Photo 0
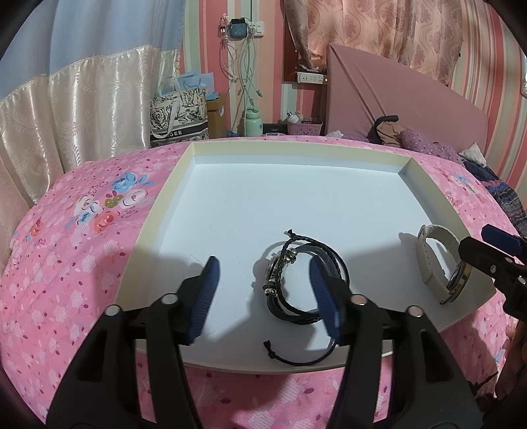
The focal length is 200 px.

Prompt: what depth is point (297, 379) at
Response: 9.4 cm.

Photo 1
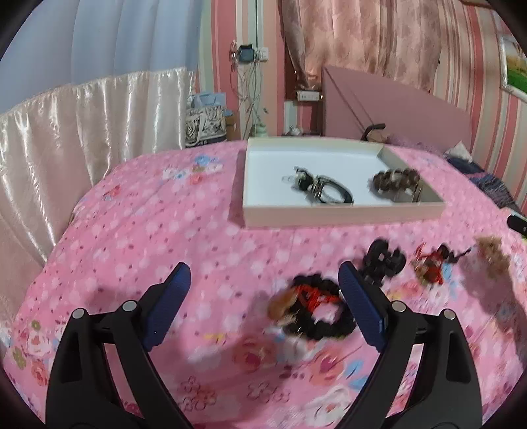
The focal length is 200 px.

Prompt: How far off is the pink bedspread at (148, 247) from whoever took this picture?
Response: Roughly 21.2 cm.

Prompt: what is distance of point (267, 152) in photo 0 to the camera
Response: Somewhere near 25.5 cm.

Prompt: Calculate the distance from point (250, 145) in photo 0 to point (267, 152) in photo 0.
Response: It's about 2.4 cm.

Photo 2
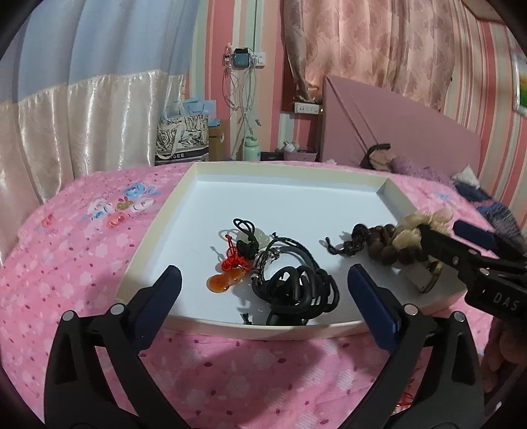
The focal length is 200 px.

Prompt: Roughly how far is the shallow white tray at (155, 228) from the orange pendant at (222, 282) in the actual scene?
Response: The distance is about 8.6 cm.

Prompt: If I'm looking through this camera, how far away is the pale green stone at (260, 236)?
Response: Its depth is about 20.0 cm.

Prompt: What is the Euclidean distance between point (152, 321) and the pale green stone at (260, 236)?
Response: Just about 14.1 cm.

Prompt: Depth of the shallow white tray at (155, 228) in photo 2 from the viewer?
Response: Close to 18.1 cm.

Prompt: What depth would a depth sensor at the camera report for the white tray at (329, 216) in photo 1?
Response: About 23.6 cm from the camera.

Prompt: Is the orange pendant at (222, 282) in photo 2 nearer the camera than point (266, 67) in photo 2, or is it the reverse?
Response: The orange pendant at (222, 282) in photo 2, by the look of it.

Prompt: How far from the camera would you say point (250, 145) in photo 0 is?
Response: Roughly 25.0 cm from the viewpoint.

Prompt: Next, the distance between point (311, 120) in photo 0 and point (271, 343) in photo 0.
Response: About 118.1 cm, straight-line.

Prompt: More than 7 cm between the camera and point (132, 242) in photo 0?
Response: yes

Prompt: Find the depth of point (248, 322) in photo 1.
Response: It's about 15.3 cm away.

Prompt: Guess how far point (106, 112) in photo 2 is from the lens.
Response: Somewhere near 38.3 cm.

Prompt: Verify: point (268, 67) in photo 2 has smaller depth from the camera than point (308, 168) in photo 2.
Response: no

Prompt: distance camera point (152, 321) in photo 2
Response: It's 6.9 cm away.

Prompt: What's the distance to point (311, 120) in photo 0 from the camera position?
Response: Roughly 108.5 cm from the viewpoint.

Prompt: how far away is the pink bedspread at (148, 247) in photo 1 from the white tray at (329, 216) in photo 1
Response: Roughly 22.0 cm in a straight line.

